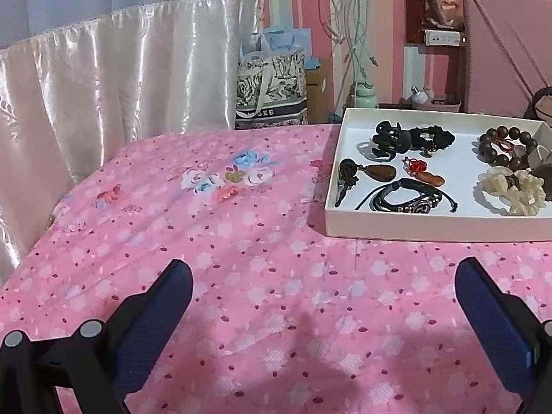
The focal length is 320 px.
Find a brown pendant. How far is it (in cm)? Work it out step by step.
Pixel: (377, 172)
Edge pixels: (360, 169), (396, 175)
Size in pixels = sqrt((396 - 360)^2 + (175 - 169)^2) = 36 px
True size ≈ 4.6 cm
Distance = focal length * true size / size in pixels = 320 * 4.6 / 36 = 40.9 cm
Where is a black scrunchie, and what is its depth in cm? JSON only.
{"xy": [434, 138], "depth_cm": 45.1}
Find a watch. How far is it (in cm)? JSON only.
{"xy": [549, 177], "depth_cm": 33.0}
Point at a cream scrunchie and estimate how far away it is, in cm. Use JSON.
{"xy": [512, 190], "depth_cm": 32.4}
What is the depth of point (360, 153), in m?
0.45
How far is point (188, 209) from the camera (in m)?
0.35
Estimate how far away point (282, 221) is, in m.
0.34
